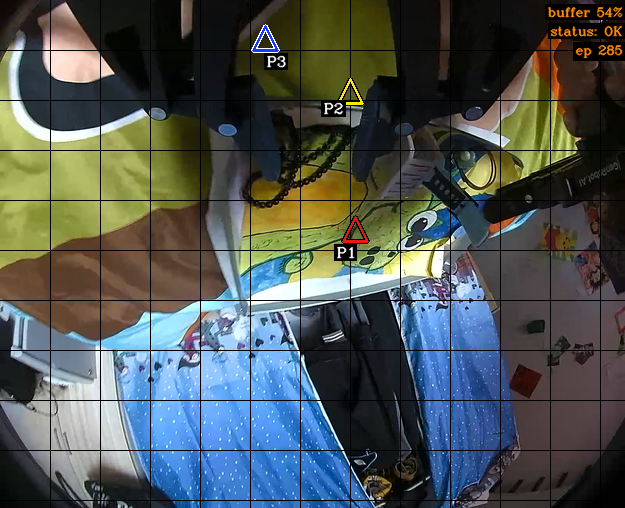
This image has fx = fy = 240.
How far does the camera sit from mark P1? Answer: around 10.7 inches
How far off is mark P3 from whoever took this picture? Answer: around 4.4 inches
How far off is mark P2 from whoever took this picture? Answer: around 6.0 inches
